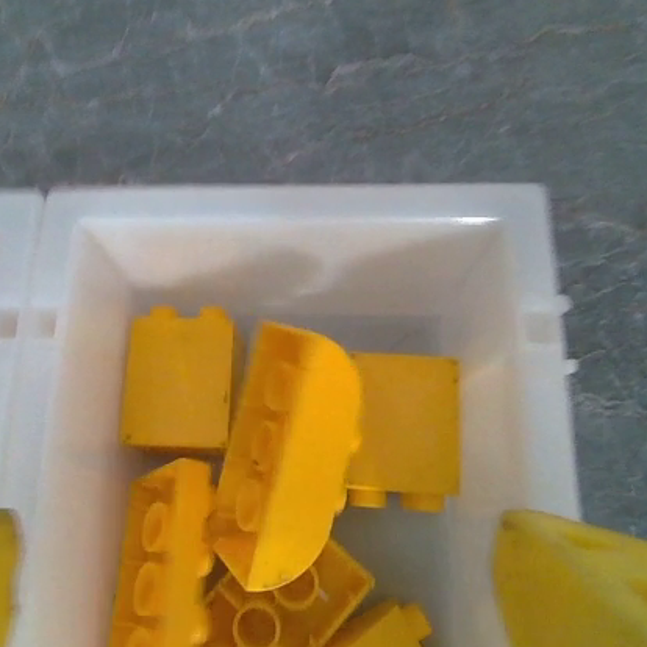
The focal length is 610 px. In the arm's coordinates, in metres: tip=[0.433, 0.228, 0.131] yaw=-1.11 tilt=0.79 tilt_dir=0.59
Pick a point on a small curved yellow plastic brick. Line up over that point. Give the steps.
Small curved yellow plastic brick: at (158, 619)
Spot straight below the gripper: (288, 531)
Offset right in the image ≈ -0.032 m
Offset up in the image ≈ -0.021 m
Image right, in the arm's axes = (cos(yaw), sin(yaw)) = (cos(-1.11), sin(-1.11)) = (0.445, -0.896)
Image up, in the arm's axes = (-sin(yaw), cos(yaw)) = (0.896, 0.445)
Move = offset right * image right + offset up * image up = -0.032 * (0.445, -0.896) + (-0.021) * (0.896, 0.445) = (-0.033, 0.019) m
New position = tip + move = (0.433, 0.228) + (-0.033, 0.019) = (0.400, 0.247) m
Distance to move = sqrt((-0.033)^2 + 0.019^2) = 0.038 m
Already lined up (within 0.02 m)? 0.038 >= 0.02, so no
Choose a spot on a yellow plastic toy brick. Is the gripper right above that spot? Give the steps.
Yellow plastic toy brick: at (297, 425)
Spot straight below the gripper: (288, 531)
Offset right in the image ≈ 0.003 m
Offset up in the image ≈ 0.024 m
Image right, in the arm's axes = (cos(yaw), sin(yaw)) = (cos(-1.11), sin(-1.11)) = (0.445, -0.896)
Image up, in the arm's axes = (-sin(yaw), cos(yaw)) = (0.896, 0.445)
Move = offset right * image right + offset up * image up = 0.003 * (0.445, -0.896) + 0.024 * (0.896, 0.445) = (0.023, 0.008) m
New position = tip + move = (0.433, 0.228) + (0.023, 0.008) = (0.456, 0.236) m
Distance to move = sqrt(0.023^2 + 0.008^2) = 0.024 m
Lined up (within 0.02 m)? 0.024 >= 0.02, so no
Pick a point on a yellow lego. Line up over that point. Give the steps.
Yellow lego: at (185, 361)
Spot straight below the gripper: (288, 531)
Offset right in the image ≈ -0.029 m
Offset up in the image ≈ 0.045 m
Image right, in the arm's axes = (cos(yaw), sin(yaw)) = (cos(-1.11), sin(-1.11)) = (0.445, -0.896)
Image up, in the arm's axes = (-sin(yaw), cos(yaw)) = (0.896, 0.445)
Move = offset right * image right + offset up * image up = -0.029 * (0.445, -0.896) + 0.045 * (0.896, 0.445) = (0.027, 0.046) m
New position = tip + move = (0.433, 0.228) + (0.027, 0.046) = (0.460, 0.274) m
Distance to move = sqrt(0.027^2 + 0.046^2) = 0.053 m
Already lined up (within 0.02 m)? 0.053 >= 0.02, so no
